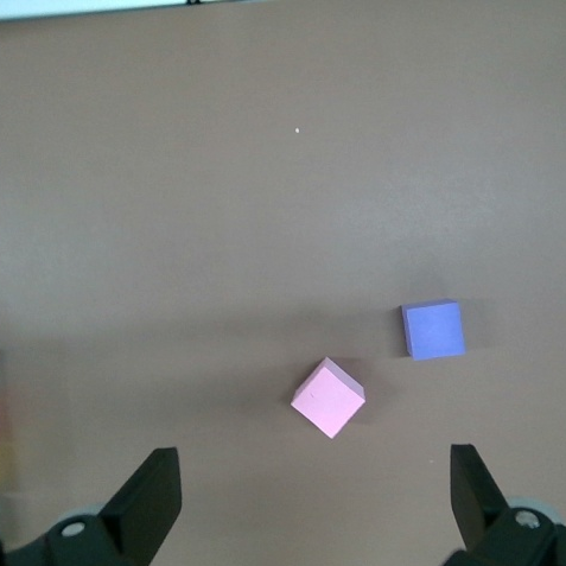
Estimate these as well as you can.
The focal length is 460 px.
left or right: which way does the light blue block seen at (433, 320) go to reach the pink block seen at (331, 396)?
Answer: left
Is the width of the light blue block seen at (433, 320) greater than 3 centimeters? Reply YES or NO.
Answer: YES
